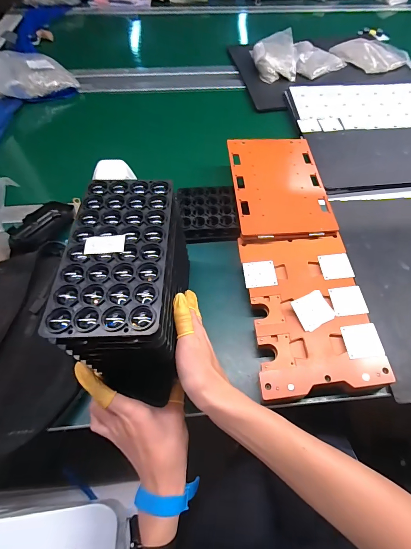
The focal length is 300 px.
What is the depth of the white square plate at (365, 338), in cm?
39.9
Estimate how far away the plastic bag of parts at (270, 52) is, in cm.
82.4
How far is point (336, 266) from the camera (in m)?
0.459
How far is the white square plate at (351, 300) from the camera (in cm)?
43.0
